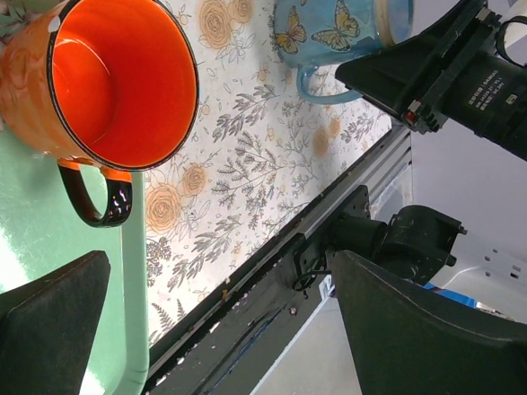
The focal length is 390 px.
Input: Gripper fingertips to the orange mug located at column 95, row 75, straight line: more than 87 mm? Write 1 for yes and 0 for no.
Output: 1
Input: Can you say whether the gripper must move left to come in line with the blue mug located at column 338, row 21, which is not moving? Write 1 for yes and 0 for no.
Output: 0
